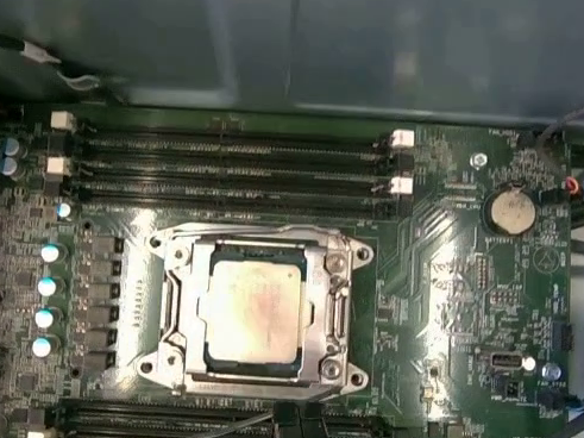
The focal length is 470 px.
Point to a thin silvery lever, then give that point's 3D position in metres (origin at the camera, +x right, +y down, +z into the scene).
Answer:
[213, 433], at (-0.034, 0.094, 0.201)

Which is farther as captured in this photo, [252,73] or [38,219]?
[38,219]

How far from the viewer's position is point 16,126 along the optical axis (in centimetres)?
21.5

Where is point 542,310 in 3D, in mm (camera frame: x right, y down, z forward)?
(114, 42, 217)

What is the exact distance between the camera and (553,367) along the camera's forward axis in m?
0.212

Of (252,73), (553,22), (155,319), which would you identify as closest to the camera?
(553,22)

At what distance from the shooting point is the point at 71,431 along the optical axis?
19.3cm

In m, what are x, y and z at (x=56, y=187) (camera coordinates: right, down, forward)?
(-0.099, -0.013, 0.193)

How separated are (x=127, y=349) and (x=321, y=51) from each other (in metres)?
0.148

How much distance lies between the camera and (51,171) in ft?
0.641

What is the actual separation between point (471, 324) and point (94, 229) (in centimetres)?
17.6

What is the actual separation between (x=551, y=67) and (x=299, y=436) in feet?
0.495

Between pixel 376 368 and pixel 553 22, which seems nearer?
pixel 553 22

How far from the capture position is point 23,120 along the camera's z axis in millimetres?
215

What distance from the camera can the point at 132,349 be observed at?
20.4 cm

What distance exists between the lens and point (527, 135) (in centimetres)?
22.6

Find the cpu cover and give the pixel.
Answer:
(341,310)

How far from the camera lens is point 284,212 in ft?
0.704

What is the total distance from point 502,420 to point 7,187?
0.815ft
